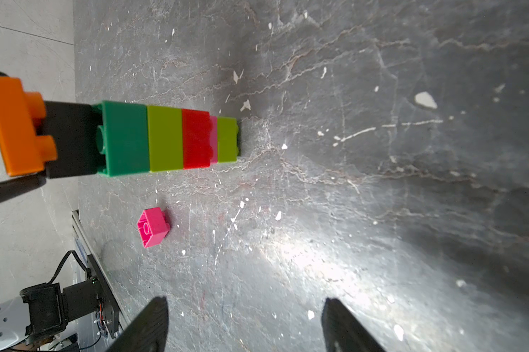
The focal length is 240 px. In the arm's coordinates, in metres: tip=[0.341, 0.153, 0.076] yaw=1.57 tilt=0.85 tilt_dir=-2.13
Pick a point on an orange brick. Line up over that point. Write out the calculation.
Orange brick: at (12, 124)
Going straight down, the gripper lands at: (329, 258)
Error right in the image ≈ -0.060 m
Error up in the image ≈ 0.067 m
Image right, in the arm's axes = (cos(yaw), sin(yaw)) = (cos(1.57), sin(1.57)) = (0.001, 1.000)
Image up, in the arm's axes = (-sin(yaw), cos(yaw)) = (-1.000, 0.001)
Move = error right × image right + error up × image up = -0.060 × (0.001, 1.000) + 0.067 × (-1.000, 0.001) = (-0.067, -0.060) m
Goal = tip + move = (0.341, 0.153) + (-0.067, -0.060) = (0.274, 0.093) m
Length of the move = √((-0.067)² + (-0.060)²) = 0.090 m
Already lined up (within 0.02 m)? 0.090 ≥ 0.02, so no
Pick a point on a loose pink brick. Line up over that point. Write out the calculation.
Loose pink brick: at (153, 225)
Going straight down, the gripper lands at: (329, 258)
Error right in the image ≈ -0.200 m
Error up in the image ≈ -0.014 m (measured parallel to the ground, though from here the point appears above the landing spot)
Image right, in the arm's axes = (cos(yaw), sin(yaw)) = (cos(1.57), sin(1.57)) = (0.001, 1.000)
Image up, in the arm's axes = (-sin(yaw), cos(yaw)) = (-1.000, 0.001)
Move = error right × image right + error up × image up = -0.200 × (0.001, 1.000) + (-0.014) × (-1.000, 0.001) = (0.014, -0.200) m
Goal = tip + move = (0.341, 0.153) + (0.014, -0.200) = (0.355, -0.047) m
Length of the move = √(0.014² + (-0.200)²) = 0.200 m
Already lined up (within 0.02 m)? 0.200 ≥ 0.02, so no
